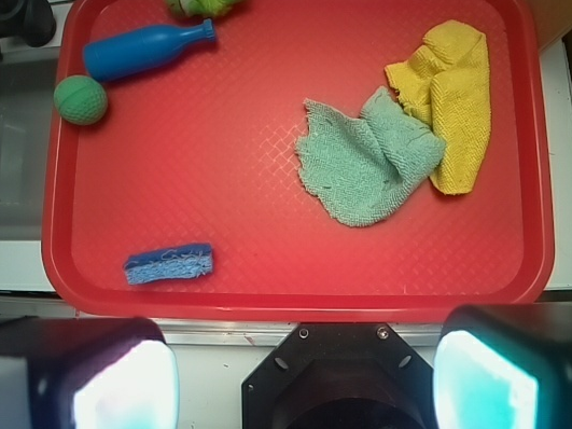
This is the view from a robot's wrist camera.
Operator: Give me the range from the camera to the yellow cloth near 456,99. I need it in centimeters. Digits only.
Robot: 25.4
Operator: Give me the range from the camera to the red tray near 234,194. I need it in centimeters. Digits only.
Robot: 28.9
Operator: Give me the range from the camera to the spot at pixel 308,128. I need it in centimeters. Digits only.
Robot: 29.1
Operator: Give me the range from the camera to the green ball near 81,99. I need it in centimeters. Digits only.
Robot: 27.5
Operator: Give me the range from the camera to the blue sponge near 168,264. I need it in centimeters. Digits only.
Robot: 26.2
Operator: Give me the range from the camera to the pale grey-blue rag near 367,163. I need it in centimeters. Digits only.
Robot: 27.8
